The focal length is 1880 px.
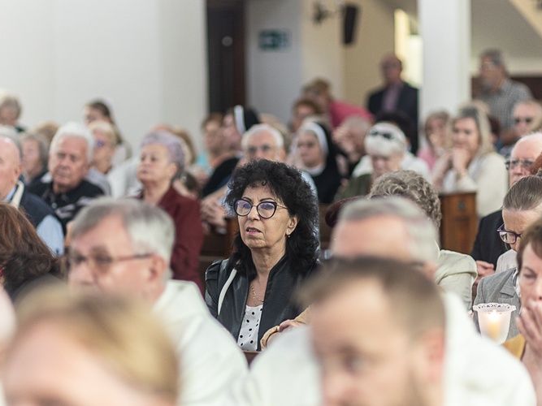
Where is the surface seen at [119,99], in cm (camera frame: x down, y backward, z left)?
(-104, -1897, 152)

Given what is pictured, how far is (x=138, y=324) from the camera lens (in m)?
2.61

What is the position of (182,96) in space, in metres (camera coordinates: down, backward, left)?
(-1.11, -19.52, 0.92)

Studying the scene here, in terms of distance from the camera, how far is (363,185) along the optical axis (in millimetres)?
11842

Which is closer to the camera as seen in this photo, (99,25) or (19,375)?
(19,375)

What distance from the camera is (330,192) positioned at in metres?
13.4

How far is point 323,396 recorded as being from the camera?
116 inches

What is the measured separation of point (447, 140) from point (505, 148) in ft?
5.66

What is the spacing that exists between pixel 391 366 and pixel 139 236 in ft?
5.92

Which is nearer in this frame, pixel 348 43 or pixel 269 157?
pixel 269 157

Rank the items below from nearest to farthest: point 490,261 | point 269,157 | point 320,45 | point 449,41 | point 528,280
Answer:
1. point 528,280
2. point 490,261
3. point 269,157
4. point 449,41
5. point 320,45

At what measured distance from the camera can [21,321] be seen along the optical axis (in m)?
2.78

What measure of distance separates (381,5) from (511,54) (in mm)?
2884

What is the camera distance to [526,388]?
12.7ft

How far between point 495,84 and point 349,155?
2.35m

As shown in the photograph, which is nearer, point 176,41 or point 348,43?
point 176,41

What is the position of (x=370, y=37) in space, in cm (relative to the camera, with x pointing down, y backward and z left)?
(-233, -2652, -140)

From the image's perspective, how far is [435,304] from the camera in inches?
119

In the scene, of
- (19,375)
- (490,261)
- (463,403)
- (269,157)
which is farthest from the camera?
(269,157)

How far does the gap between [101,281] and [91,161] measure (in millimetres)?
7621

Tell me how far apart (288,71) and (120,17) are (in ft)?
17.3

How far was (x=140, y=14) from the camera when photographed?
62.1 feet

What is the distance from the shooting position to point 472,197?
11.8 m
